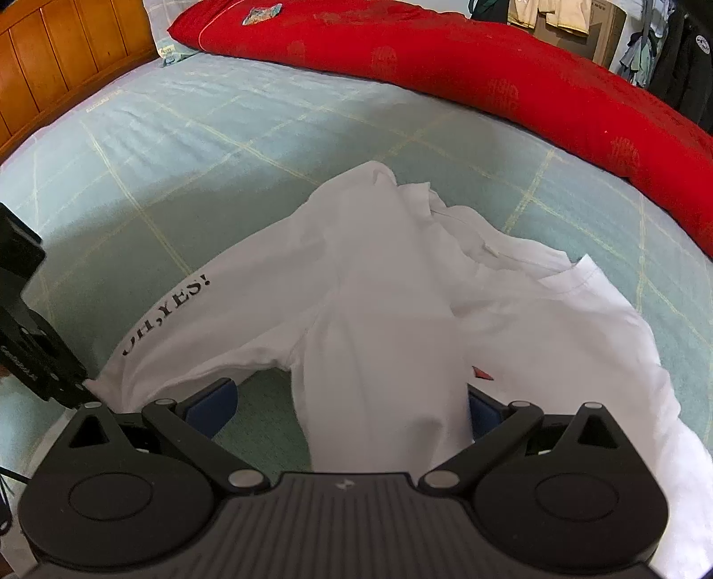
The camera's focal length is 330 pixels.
Identify the one closer to the camera: point (239, 480) or point (430, 206).
point (239, 480)
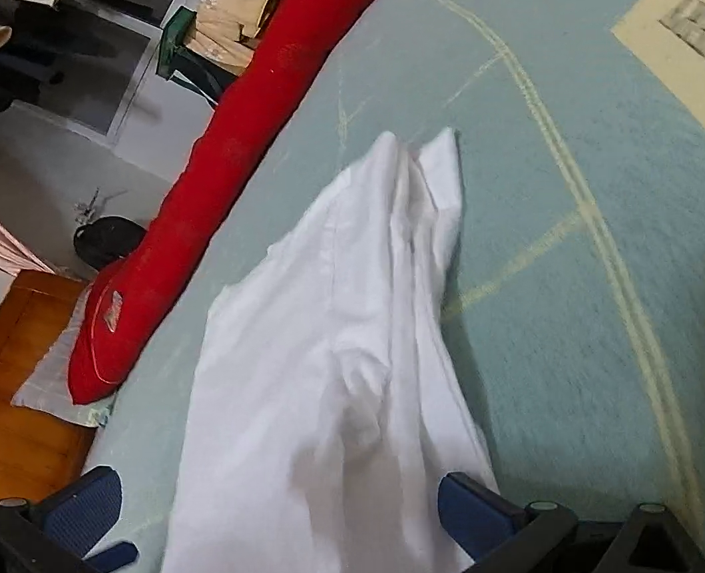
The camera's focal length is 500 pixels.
Identify the one closer to the camera: point (407, 232) or point (89, 157).
point (407, 232)
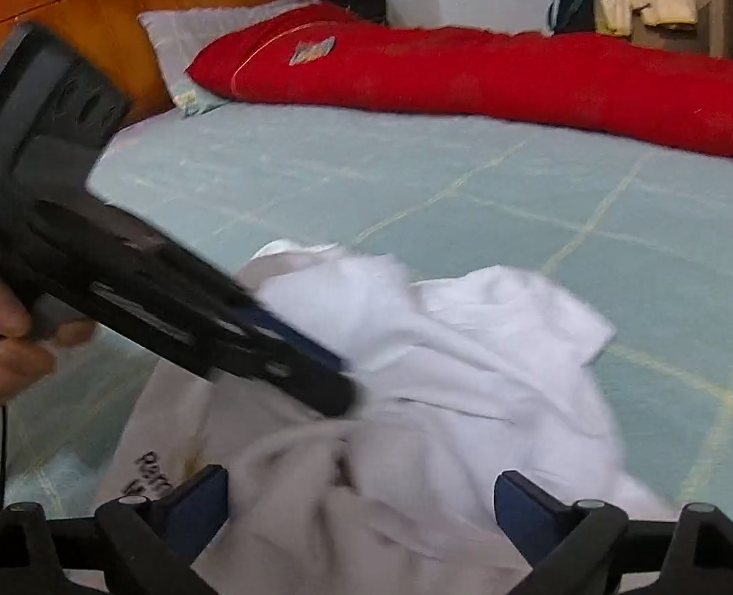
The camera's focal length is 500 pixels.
Identify the one closer to the camera: point (421, 147) or point (602, 203).
point (602, 203)
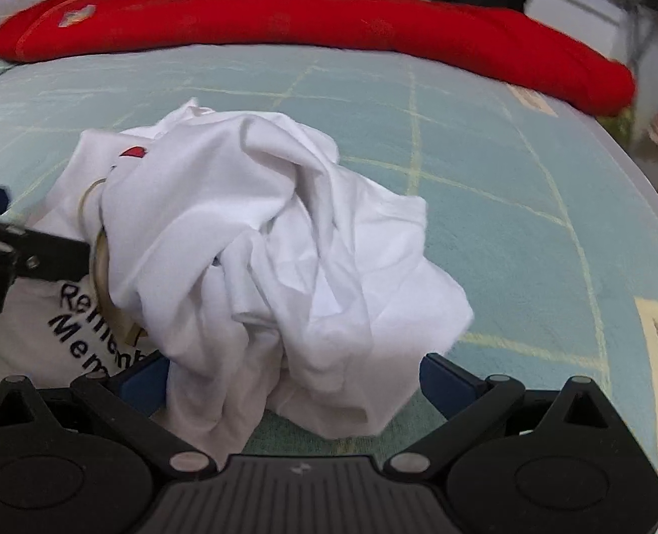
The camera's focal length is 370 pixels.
Identify the one closer to the camera: point (217, 225) or point (85, 164).
point (217, 225)
